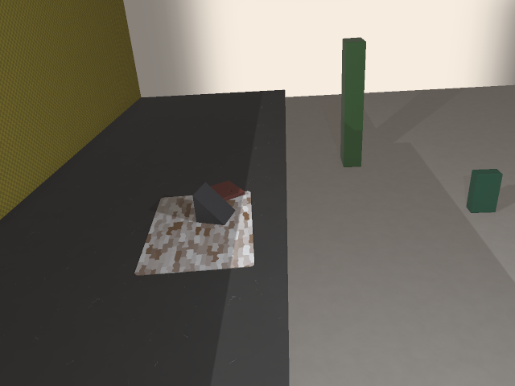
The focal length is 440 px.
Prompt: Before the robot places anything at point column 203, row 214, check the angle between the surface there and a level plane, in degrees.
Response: 90

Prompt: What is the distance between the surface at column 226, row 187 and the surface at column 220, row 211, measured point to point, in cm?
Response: 15.7

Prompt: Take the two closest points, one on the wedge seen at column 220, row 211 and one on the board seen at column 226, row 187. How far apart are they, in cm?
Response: 3.3

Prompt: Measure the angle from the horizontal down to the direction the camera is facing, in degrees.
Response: 26

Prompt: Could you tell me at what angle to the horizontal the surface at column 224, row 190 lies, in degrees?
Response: 1

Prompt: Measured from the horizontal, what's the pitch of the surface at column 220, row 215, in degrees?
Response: 45

